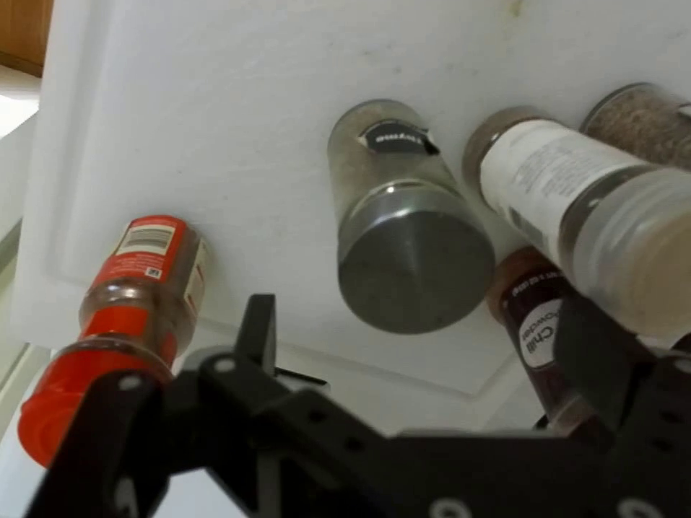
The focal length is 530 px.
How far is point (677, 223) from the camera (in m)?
0.136
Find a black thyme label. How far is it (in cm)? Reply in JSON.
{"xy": [397, 137], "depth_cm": 18.1}
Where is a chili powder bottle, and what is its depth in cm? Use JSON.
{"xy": [530, 323], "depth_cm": 23.1}
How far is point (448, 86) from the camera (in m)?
0.217
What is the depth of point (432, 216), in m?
0.143
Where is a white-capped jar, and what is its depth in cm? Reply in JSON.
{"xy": [672, 252], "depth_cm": 13.8}
